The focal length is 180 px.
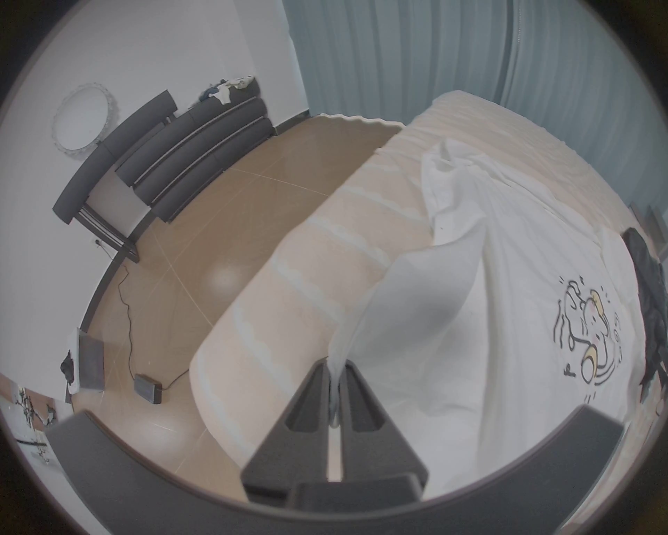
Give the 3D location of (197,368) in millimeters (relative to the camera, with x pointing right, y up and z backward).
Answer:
(-160, -121, -164)

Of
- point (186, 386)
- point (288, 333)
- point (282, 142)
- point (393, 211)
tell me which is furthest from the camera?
point (282, 142)

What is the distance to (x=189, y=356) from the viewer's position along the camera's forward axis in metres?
0.576

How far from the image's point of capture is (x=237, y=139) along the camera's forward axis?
112.3 cm

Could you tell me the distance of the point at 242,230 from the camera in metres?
0.847

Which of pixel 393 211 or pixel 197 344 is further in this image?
pixel 197 344

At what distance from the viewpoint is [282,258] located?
0.707 ft

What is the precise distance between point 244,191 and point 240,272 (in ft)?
1.931

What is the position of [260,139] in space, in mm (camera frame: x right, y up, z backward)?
(-625, 1101, -1291)

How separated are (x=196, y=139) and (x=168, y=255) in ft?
2.640

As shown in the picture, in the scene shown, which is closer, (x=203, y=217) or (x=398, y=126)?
(x=203, y=217)

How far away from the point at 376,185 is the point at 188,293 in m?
0.932

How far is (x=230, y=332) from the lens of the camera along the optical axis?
6.93 inches

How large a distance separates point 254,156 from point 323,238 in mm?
1451

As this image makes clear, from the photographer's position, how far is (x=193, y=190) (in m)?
1.042

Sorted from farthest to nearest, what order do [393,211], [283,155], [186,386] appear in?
[283,155], [186,386], [393,211]

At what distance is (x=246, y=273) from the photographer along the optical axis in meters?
0.722

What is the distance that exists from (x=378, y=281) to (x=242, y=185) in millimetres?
1222

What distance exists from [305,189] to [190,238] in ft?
2.458

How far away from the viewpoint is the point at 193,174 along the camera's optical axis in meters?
0.984

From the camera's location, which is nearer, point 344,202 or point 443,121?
point 344,202

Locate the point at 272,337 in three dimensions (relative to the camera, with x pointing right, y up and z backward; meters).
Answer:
(-0.056, -0.066, -0.156)

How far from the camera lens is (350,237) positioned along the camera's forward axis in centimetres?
20.0
